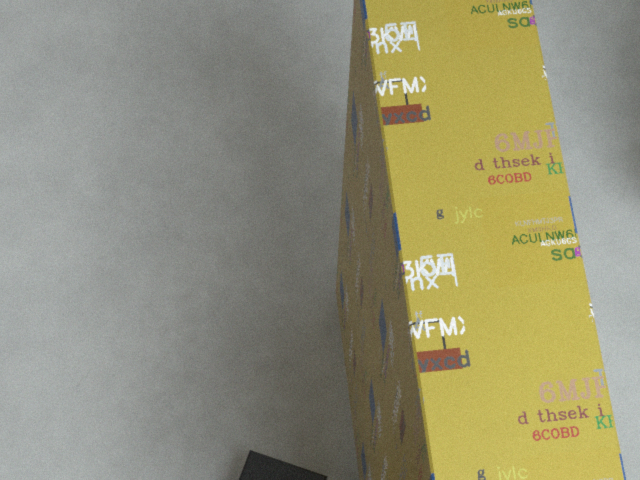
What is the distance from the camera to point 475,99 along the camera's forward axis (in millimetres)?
487

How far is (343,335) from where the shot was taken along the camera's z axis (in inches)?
28.94

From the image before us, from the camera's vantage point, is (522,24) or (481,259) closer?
(481,259)

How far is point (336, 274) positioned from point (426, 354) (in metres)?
0.31

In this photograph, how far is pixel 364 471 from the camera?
686 millimetres

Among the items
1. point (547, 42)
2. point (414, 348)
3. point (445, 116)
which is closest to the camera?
point (414, 348)

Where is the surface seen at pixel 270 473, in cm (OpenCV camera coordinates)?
(-2.1, 10.1, 68.6)

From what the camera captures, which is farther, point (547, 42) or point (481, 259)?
point (547, 42)

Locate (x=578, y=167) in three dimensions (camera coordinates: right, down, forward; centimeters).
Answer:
(12.9, -3.6, 79.0)

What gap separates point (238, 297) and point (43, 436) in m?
0.11

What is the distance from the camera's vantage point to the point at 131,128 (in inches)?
31.31

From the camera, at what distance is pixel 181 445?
72.8 centimetres

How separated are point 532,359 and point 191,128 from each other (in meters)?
0.38

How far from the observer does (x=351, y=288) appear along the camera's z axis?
2.165 feet

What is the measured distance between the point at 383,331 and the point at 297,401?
0.679 feet

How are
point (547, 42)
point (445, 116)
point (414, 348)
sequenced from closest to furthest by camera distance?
point (414, 348) < point (445, 116) < point (547, 42)

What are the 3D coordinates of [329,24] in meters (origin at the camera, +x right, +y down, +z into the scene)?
(0.005, -0.112, 0.822)

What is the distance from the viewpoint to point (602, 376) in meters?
0.45

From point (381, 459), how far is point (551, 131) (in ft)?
0.55

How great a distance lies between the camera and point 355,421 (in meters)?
0.71

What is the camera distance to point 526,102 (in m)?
0.49

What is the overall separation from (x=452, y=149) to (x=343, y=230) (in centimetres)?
19.7
